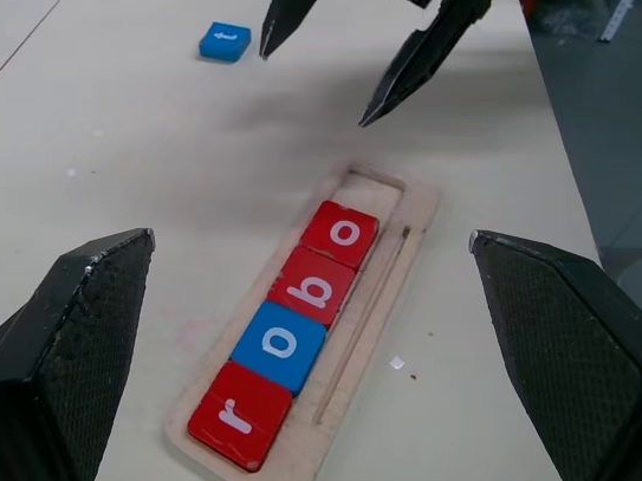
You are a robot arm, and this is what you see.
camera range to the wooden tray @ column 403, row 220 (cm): 22.9
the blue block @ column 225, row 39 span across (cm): 3.2
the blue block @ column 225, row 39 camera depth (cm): 31.8
